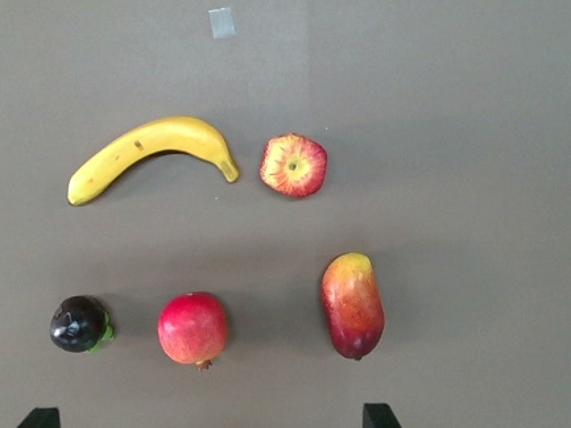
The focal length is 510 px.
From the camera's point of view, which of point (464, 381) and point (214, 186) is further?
point (464, 381)

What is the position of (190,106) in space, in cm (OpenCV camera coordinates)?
(-10.5, -11.9, 56.0)

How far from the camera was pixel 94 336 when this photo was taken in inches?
22.04

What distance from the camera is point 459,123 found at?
58.3cm

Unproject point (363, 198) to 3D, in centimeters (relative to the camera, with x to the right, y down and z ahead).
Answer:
(8.8, -1.8, 59.1)

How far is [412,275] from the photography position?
2.004 ft

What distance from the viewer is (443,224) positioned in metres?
0.602

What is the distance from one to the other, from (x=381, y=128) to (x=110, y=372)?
434 mm

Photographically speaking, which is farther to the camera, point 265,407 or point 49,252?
point 265,407

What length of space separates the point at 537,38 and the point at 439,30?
0.107 metres

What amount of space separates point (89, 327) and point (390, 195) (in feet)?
1.221

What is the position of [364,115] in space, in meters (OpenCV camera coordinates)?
(0.086, -0.109, 0.575)

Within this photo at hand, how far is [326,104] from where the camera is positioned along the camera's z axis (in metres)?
0.570

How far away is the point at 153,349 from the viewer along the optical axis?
1.994 feet

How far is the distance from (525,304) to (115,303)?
1.604ft

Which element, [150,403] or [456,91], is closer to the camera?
[456,91]

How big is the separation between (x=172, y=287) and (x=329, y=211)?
20.4cm

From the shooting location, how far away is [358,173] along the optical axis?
58.6 cm

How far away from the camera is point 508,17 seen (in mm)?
567

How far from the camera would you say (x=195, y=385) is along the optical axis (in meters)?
0.620

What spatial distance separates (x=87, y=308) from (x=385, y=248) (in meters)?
0.349
